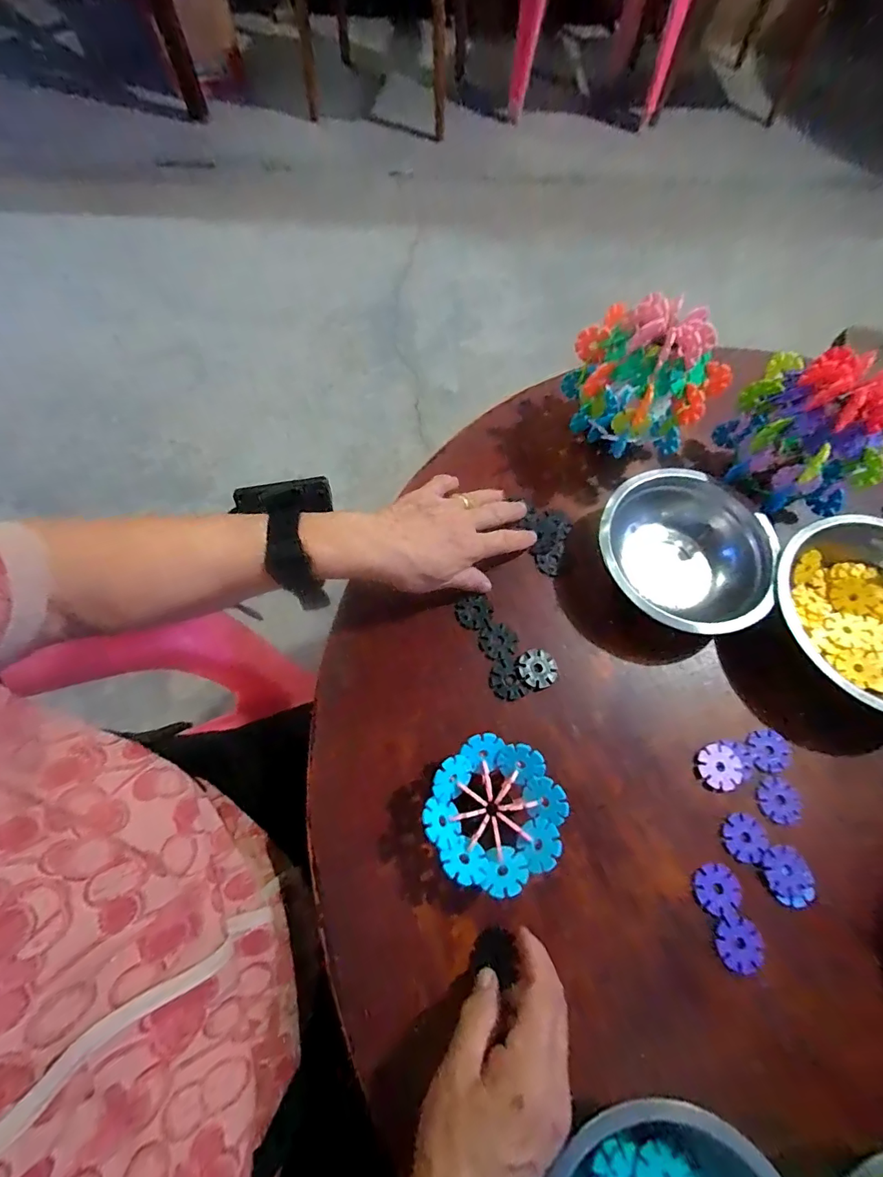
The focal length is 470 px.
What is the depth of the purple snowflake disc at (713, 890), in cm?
32.9
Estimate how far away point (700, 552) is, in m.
0.374
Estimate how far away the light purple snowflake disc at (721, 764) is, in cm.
36.0
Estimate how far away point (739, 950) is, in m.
0.315
